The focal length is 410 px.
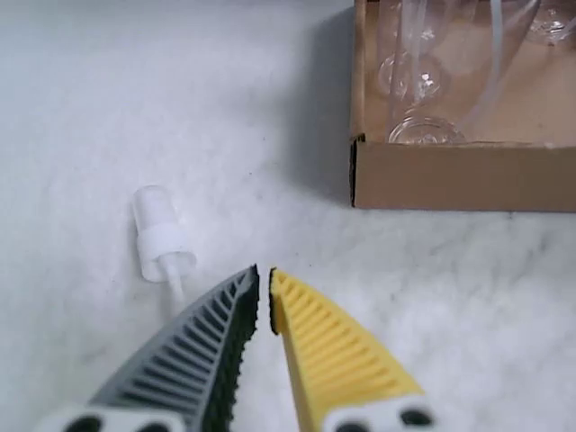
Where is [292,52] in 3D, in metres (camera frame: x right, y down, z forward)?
(0.002, -0.095, 0.234)

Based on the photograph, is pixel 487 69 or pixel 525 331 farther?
pixel 487 69

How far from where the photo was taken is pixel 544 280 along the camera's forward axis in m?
0.16

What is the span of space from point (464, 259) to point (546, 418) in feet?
0.20

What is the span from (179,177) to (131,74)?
86 mm

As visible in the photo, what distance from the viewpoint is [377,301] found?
161 millimetres

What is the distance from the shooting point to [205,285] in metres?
0.17

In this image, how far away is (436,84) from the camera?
8.14 inches

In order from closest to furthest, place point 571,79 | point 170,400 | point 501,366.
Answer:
point 170,400 < point 501,366 < point 571,79

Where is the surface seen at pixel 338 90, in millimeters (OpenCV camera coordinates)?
(26, -68, 216)

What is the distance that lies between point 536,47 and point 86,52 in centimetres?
26.2

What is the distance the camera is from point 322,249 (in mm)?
174

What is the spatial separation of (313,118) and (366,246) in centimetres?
7.6

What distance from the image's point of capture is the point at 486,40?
0.709 feet

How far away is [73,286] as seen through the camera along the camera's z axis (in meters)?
0.18

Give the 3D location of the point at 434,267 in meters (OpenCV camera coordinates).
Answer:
(0.059, 0.020, 0.164)

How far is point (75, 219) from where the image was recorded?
0.646 feet

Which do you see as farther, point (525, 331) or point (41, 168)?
point (41, 168)

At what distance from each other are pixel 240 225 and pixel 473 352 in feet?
0.35

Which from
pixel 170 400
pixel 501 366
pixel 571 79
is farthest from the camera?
pixel 571 79

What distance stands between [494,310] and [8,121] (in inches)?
10.61

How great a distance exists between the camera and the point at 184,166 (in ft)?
0.67

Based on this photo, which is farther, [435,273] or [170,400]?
[435,273]
